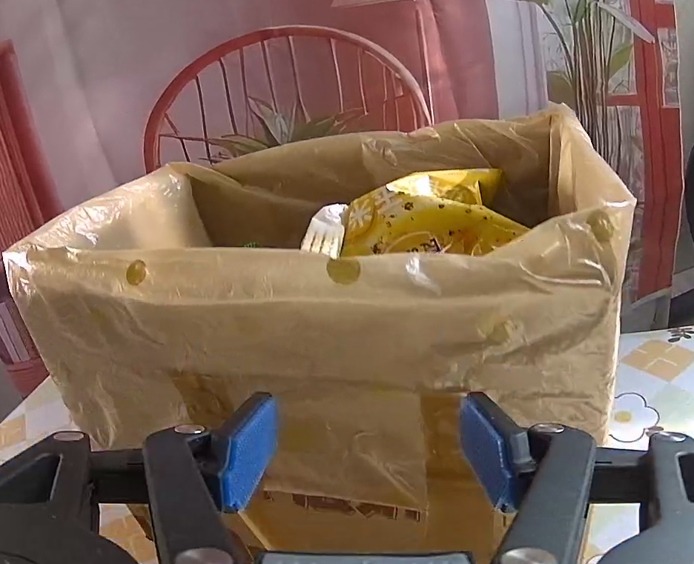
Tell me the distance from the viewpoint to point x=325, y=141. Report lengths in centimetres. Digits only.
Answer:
38
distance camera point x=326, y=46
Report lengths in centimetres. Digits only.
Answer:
68
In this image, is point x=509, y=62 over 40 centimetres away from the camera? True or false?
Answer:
True.
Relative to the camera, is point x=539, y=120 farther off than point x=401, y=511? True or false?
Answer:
True.
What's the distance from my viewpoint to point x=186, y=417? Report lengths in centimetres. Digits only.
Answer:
25
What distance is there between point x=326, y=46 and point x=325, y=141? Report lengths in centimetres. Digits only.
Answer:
36
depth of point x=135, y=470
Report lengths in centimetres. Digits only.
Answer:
8
